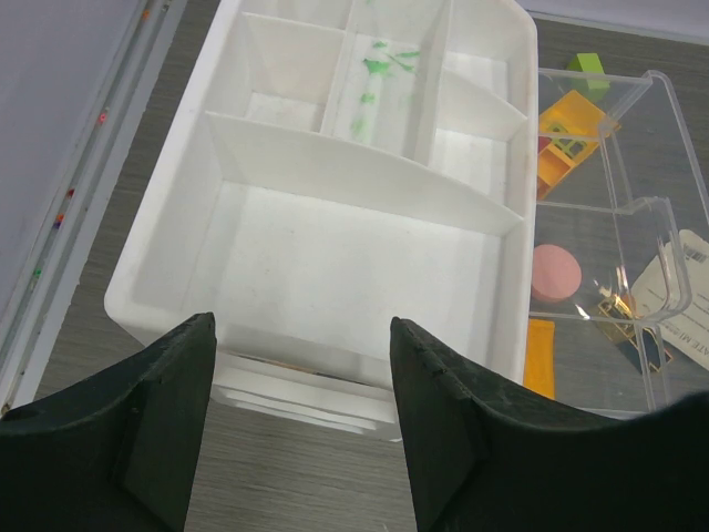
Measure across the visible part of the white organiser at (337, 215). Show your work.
Real size ≈ 18.0 cm
Edges: (142, 199), (532, 224)
Size in pixels = √((532 − 142)² + (224 − 199)²) = 391 px
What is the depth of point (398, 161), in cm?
21.0
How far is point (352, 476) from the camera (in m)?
0.40
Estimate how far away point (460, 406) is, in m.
0.08
